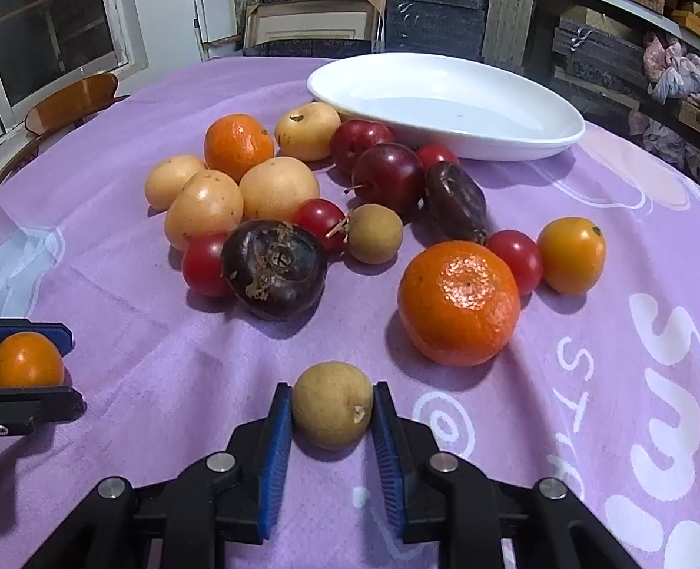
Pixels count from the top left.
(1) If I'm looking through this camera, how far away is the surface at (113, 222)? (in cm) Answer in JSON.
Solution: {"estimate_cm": 21.1}
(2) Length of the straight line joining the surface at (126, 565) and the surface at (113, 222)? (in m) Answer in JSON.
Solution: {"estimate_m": 0.229}
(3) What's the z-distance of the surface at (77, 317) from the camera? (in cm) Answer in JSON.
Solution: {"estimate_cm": 15.6}
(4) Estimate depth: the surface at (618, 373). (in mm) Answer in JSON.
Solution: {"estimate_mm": 131}
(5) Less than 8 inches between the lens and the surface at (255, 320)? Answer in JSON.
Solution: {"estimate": true}
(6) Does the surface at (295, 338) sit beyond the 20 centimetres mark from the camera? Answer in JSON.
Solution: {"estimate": false}
